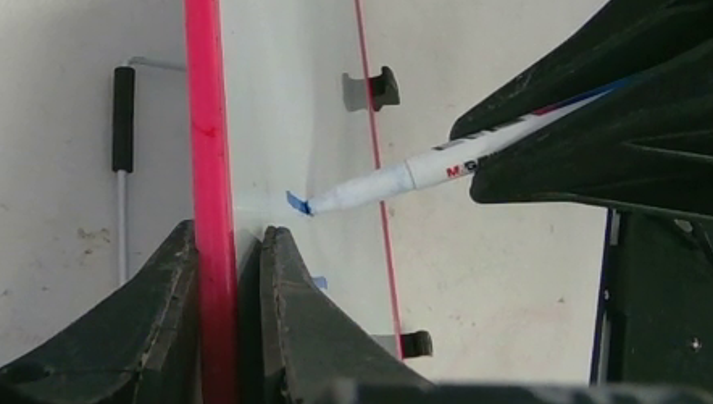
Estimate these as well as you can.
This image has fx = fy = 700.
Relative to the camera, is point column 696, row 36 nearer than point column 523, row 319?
yes

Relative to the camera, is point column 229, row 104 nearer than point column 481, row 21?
yes

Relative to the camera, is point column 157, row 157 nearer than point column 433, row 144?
yes

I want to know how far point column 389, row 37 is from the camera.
46.9 cm

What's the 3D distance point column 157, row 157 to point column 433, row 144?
19.7 cm

